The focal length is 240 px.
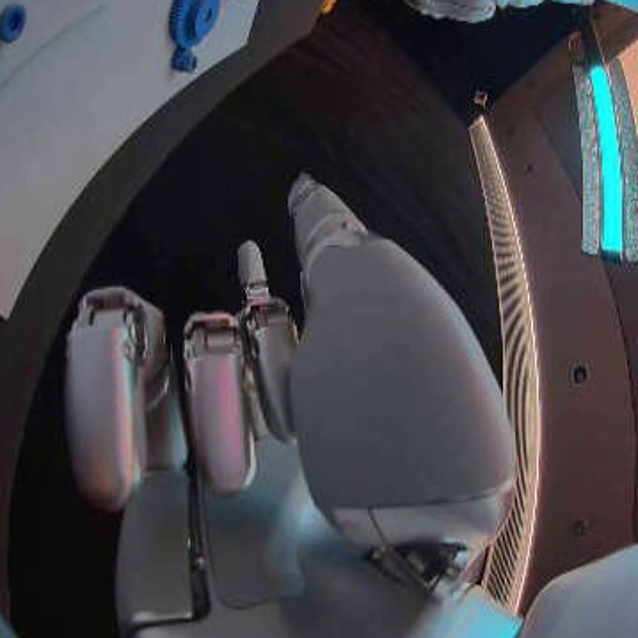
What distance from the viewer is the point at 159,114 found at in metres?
0.19

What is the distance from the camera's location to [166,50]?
0.13 metres

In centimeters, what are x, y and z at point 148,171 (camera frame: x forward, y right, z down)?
(22.9, -21.2, -14.1)

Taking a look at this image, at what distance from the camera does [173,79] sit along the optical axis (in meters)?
0.17

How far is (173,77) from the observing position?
16.3 cm

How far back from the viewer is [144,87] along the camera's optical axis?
0.14 metres

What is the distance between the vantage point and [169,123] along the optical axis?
22.0cm

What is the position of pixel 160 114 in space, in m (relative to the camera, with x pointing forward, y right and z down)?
(0.193, -0.178, -0.178)

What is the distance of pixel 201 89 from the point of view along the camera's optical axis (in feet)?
0.78

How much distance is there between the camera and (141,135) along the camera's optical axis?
0.592 feet

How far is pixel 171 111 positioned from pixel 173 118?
14 mm
